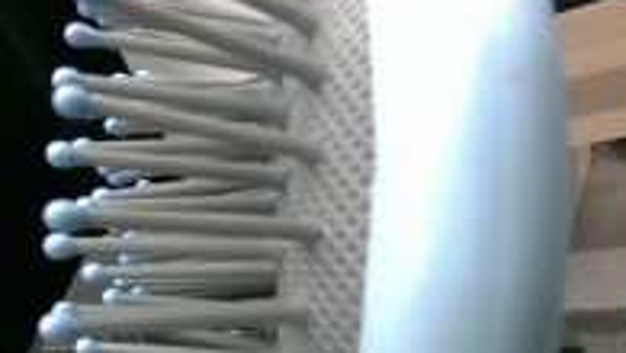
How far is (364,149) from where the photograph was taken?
6.7 cm

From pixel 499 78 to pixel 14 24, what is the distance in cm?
140.7

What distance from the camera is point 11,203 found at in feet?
4.607

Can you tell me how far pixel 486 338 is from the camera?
6.0 cm

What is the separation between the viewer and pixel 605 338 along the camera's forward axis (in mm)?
1374

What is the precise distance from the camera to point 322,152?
74 mm

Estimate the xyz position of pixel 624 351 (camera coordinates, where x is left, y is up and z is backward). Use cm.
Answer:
(-56.0, -32.2, -132.9)

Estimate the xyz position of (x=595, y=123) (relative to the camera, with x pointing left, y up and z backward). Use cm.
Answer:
(-49.8, 9.0, -134.4)

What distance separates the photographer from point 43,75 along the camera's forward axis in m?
1.350

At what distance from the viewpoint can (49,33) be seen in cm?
136.6

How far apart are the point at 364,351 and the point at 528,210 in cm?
1.8

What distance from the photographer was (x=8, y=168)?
140.8 centimetres

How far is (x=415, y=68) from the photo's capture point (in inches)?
2.48

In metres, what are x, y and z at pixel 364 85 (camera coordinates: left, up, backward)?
(-0.004, 0.008, -0.067)

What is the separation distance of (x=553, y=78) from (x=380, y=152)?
15 mm
